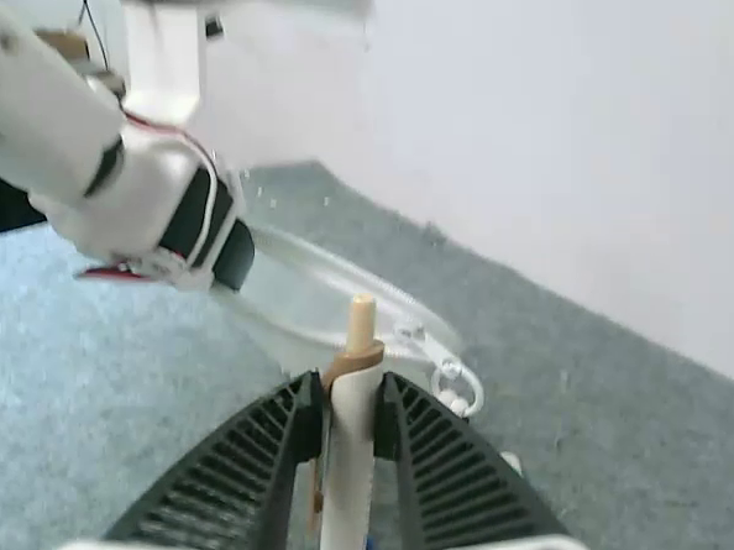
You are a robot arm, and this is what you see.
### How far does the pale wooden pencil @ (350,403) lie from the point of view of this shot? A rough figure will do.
13 centimeters

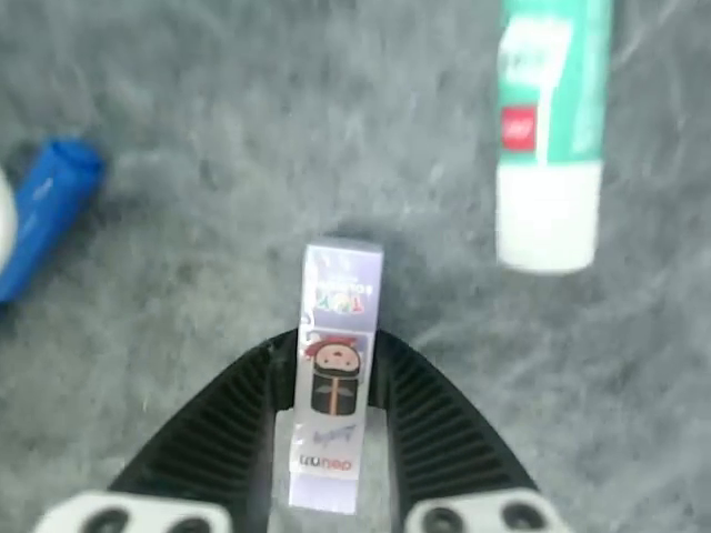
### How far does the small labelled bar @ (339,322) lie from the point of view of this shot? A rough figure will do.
11 centimeters

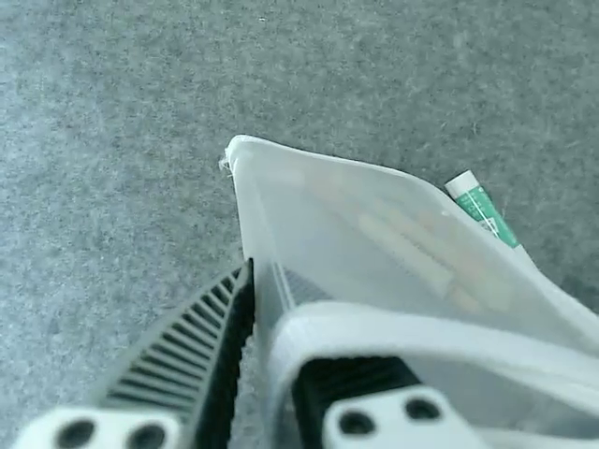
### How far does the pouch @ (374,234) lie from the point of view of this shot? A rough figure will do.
24 centimeters

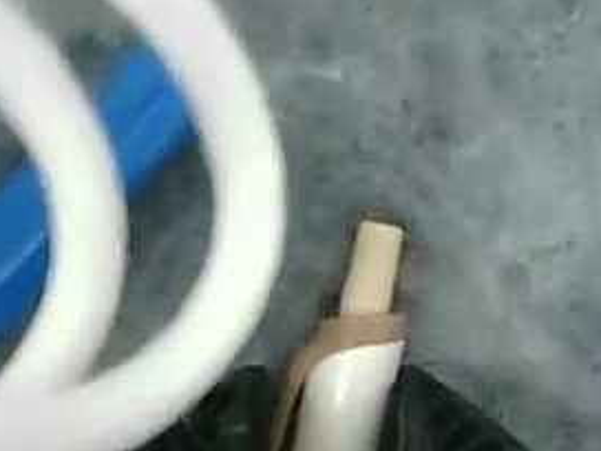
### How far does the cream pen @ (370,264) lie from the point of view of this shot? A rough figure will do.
14 centimeters

